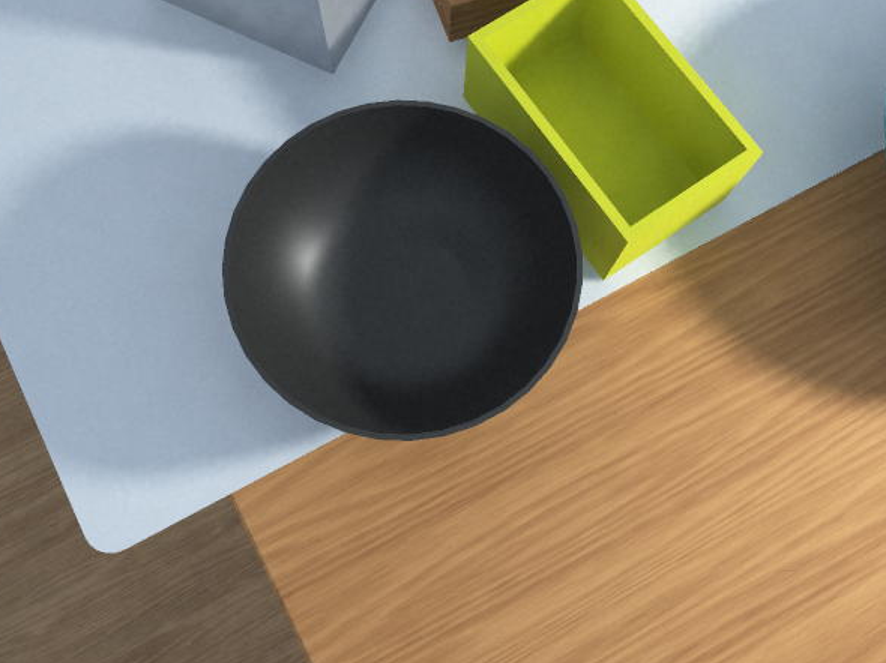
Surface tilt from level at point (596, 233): 90 deg
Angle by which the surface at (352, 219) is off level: 38 deg
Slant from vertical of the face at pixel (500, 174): 26 deg
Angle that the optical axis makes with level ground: 75 deg
